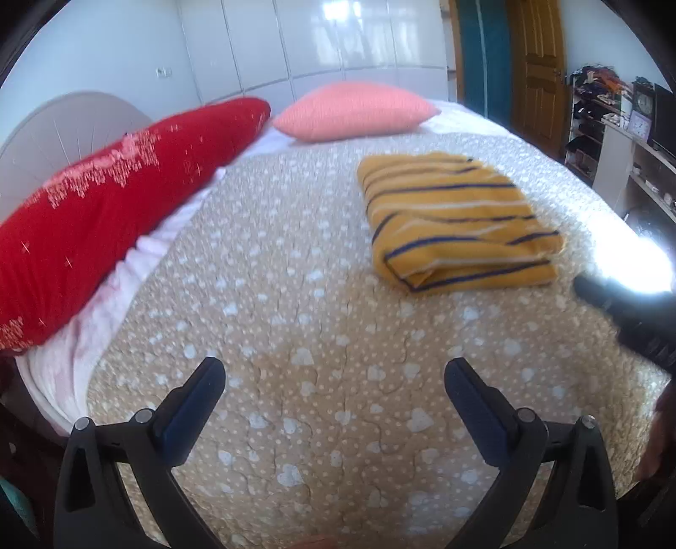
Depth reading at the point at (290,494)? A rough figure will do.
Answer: Looks like 13 cm.
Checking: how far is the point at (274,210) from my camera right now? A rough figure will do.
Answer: Somewhere near 39 cm.
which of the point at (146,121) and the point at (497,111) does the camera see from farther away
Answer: The point at (497,111), it's more distant.
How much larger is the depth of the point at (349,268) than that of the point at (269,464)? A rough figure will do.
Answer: About 12 cm further away.
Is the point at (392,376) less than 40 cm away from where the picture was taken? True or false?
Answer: True.
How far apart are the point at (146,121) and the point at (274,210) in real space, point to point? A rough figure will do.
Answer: Roughly 169 cm in a straight line.
